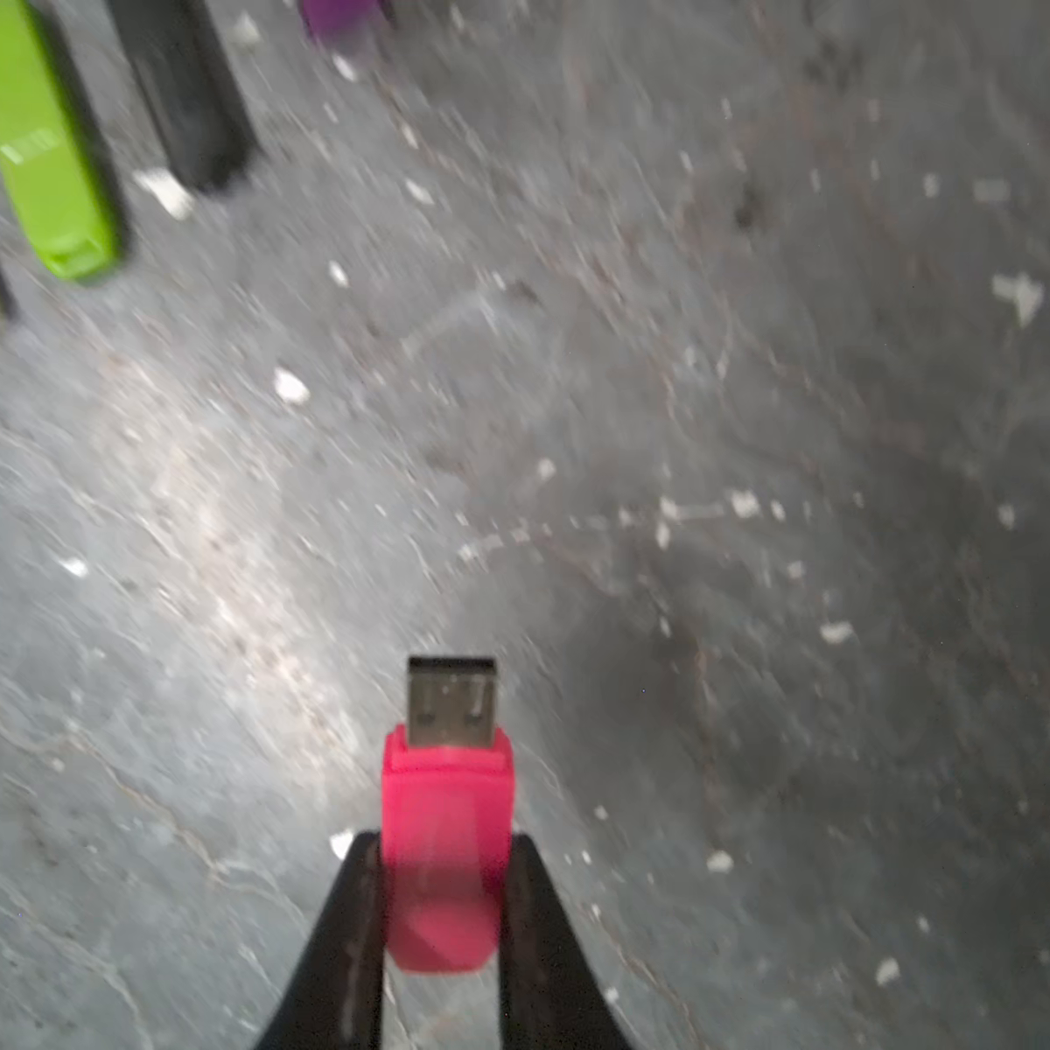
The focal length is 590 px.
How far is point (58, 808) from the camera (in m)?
0.16
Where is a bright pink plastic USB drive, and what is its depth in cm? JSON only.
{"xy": [446, 781], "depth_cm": 8.4}
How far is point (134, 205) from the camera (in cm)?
14.4
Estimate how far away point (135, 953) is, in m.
0.17
